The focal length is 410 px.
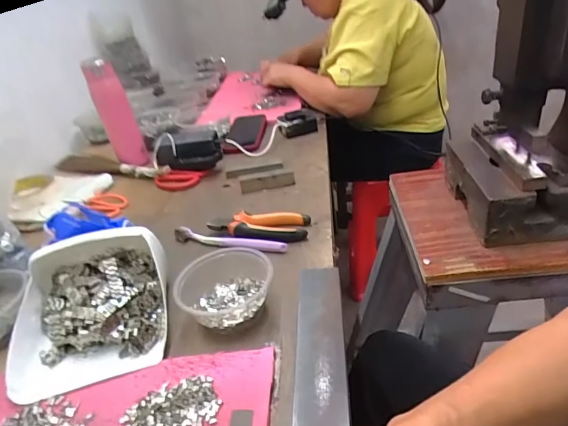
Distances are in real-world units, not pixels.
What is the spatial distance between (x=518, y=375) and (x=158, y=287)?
14.76 inches

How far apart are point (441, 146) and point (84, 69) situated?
3.020 feet

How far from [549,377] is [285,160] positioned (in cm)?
61.9

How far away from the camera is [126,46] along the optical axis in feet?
3.950

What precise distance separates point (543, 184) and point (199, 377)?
0.476m

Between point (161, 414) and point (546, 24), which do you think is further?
point (546, 24)

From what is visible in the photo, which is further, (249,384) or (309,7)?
(309,7)

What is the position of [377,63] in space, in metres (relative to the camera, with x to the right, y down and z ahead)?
(0.230, -0.367, 0.989)

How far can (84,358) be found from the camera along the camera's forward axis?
1.488ft

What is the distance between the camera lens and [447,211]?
64.3 centimetres

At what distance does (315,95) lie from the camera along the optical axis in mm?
1036

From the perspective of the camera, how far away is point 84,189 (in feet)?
2.720

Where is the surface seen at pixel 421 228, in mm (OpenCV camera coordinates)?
(213, 24, 614)

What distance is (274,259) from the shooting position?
55.4cm

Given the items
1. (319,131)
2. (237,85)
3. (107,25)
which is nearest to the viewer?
(319,131)

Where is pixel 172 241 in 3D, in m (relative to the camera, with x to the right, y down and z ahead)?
(-0.172, 0.044, 0.656)

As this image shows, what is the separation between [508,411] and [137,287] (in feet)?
1.263

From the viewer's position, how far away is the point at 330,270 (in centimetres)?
50.1

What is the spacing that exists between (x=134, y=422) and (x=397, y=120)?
0.961m

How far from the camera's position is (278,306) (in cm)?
47.4

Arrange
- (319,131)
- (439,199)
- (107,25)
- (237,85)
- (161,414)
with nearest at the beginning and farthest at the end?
(161,414)
(439,199)
(319,131)
(107,25)
(237,85)

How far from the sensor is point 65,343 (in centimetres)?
45.5
